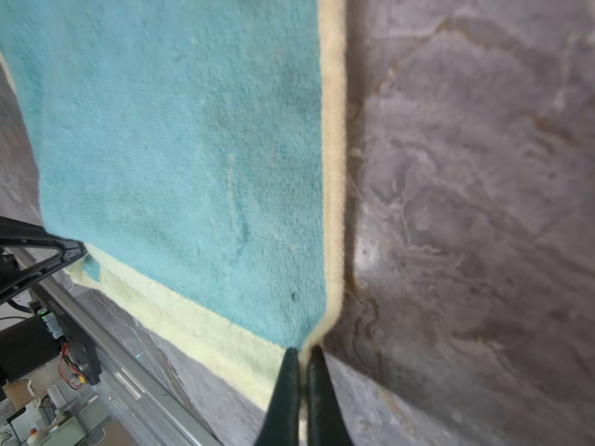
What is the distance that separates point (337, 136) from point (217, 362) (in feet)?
0.423

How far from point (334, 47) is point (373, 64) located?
11 millimetres

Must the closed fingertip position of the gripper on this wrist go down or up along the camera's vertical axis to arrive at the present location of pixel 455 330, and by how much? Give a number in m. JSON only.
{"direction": "up", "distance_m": 0.020}

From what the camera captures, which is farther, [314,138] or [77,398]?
[77,398]

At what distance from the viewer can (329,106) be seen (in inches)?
2.67

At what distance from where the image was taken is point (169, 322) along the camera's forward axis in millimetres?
159

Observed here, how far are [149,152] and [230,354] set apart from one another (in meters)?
0.097

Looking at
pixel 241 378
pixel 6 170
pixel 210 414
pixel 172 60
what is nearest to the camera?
pixel 172 60

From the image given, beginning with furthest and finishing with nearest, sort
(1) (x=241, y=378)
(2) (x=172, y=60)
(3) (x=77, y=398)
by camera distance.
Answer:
(3) (x=77, y=398), (1) (x=241, y=378), (2) (x=172, y=60)

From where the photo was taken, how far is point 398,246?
0.073 meters

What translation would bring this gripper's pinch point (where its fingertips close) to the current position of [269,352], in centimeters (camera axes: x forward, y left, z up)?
(1.7, 1.3, -0.5)

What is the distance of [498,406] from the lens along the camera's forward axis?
0.235 feet

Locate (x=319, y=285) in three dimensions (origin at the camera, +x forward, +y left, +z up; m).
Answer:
(0.089, -0.008, -0.021)

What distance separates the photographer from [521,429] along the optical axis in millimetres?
70

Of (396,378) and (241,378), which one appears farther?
(241,378)

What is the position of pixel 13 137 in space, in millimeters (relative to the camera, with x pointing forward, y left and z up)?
(239, 269, 76)

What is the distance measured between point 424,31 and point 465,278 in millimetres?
58

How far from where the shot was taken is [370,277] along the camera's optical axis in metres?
0.081

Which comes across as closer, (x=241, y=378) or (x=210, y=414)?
(x=241, y=378)

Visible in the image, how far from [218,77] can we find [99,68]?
69 millimetres

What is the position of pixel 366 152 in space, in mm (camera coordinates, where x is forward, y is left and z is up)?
(70, -19, 19)

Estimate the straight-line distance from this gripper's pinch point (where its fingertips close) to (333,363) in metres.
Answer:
0.016

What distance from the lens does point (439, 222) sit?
0.215 ft

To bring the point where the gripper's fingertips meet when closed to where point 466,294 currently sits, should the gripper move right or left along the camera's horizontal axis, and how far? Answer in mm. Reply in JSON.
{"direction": "right", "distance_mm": 46}

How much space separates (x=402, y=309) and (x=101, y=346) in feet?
1.166

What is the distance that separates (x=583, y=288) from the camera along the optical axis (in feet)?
0.178

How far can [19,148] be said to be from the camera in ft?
0.779
